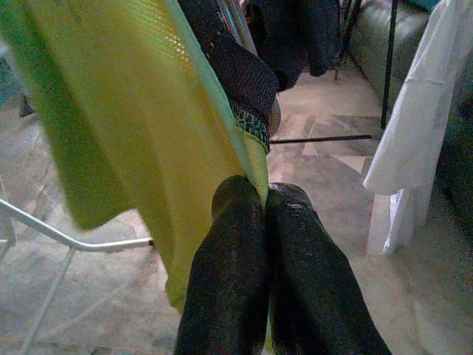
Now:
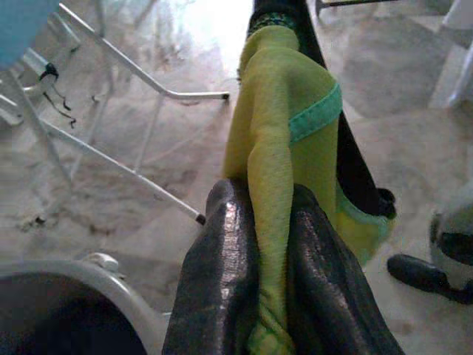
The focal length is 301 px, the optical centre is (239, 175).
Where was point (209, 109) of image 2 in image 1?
[134, 258]
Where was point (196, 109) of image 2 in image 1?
[118, 258]
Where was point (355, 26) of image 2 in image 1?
[287, 163]
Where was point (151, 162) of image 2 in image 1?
[50, 336]
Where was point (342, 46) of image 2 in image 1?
hidden
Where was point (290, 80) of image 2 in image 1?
moved
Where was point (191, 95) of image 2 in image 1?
[111, 245]
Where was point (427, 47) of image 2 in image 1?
[355, 187]
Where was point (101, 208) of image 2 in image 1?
out of view
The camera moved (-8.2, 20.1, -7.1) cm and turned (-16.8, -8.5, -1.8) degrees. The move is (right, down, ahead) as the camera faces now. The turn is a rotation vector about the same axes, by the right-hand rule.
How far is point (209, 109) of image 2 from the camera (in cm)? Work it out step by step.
In image 1: (134, 258)
Lens distortion: small
With the camera's turn undone = (134, 258) rotated by (16.8, 8.5, 1.8) degrees = (184, 164)
Shift in y = 164 - 109 = 55 px
Pixels from centre = 164 - 175 = -11 px
Depth = (focal length * move down - pixels from centre * move ahead) / shift = (301 * 20.1 - (-11) * (-7.1)) / 55 = (6050.1 - 78.1) / 55 = 5972 / 55 = 108.6 cm
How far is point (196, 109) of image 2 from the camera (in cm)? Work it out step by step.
In image 1: (118, 258)
Lens distortion: small
With the camera's turn undone = (118, 258) rotated by (16.8, 8.5, 1.8) degrees = (170, 163)
Shift in y = 163 - 109 = 54 px
Pixels from centre = 163 - 175 = -12 px
Depth = (focal length * move down - pixels from centre * move ahead) / shift = (301 * 20.1 - (-12) * (-7.1)) / 54 = (6050.1 - 85.2) / 54 = 5964.9 / 54 = 110.5 cm
